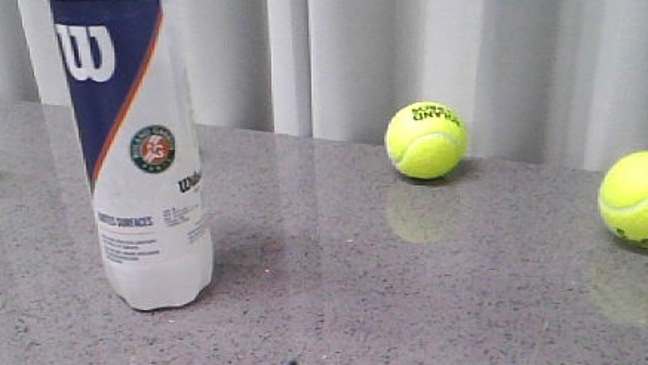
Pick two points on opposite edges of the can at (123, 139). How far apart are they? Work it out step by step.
Actual size ≈ 6.6 cm
Endpoints: (82, 146), (194, 129)
Size in the image = √((194 - 82)² + (146 - 129)²) = 113 px
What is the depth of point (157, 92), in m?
0.407
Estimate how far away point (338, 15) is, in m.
0.692
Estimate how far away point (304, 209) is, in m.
0.616
